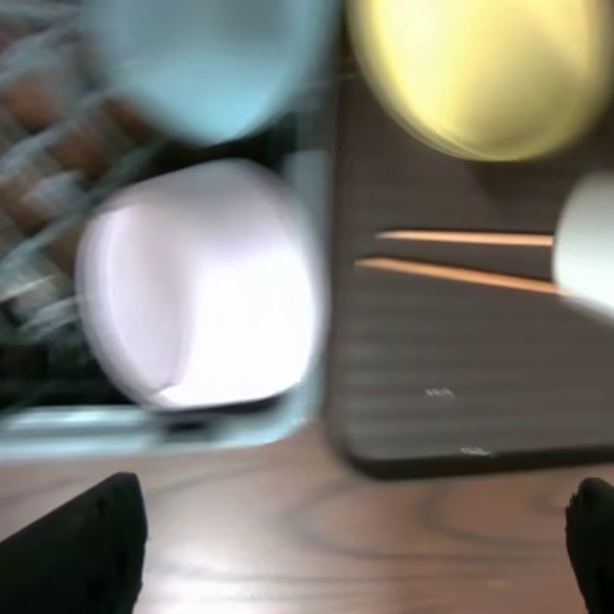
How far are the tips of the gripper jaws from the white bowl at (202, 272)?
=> Approx. 0.140 m.
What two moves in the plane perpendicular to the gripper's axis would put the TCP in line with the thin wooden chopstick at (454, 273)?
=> Right 0.067 m, down 0.078 m.
